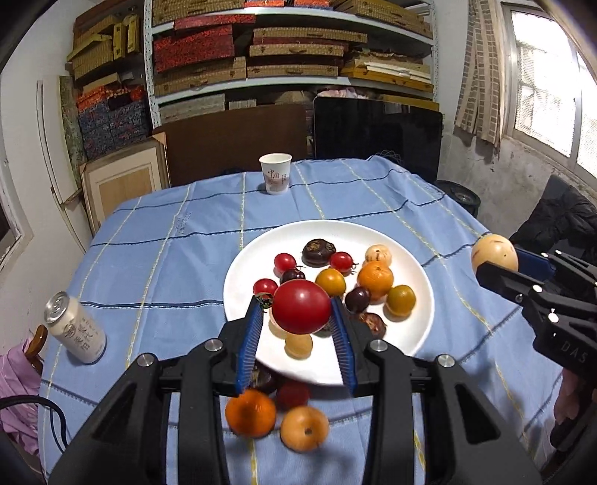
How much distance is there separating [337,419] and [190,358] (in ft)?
0.586

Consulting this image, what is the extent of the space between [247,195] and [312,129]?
902mm

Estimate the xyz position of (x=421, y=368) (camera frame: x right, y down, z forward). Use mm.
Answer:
(45, 44, 65)

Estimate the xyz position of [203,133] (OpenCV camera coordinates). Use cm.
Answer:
(-51.1, -62.7, 109.5)

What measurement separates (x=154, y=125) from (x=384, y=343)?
4.808ft

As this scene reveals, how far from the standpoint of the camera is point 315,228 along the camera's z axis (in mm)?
360

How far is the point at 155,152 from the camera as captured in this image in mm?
1030

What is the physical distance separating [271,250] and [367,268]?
0.138m

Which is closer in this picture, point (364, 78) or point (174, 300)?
point (174, 300)

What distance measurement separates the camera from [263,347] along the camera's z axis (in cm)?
20.8

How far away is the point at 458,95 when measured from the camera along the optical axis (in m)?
1.044

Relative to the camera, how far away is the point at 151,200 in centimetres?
53.8

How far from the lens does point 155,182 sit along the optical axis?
1088 millimetres

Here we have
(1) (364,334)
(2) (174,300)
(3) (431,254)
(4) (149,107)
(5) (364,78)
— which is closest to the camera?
(1) (364,334)

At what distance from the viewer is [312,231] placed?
0.359 m

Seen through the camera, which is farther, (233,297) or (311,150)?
(311,150)

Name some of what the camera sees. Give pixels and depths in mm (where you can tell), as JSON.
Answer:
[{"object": "paper cup", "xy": [275, 174], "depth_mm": 486}, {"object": "white plate", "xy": [421, 328], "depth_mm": 212}, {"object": "red tomato", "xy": [301, 307], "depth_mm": 110}, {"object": "tabletop", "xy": [156, 269], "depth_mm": 332}, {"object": "can", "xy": [74, 328]}]

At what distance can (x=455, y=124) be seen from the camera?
3.736 ft
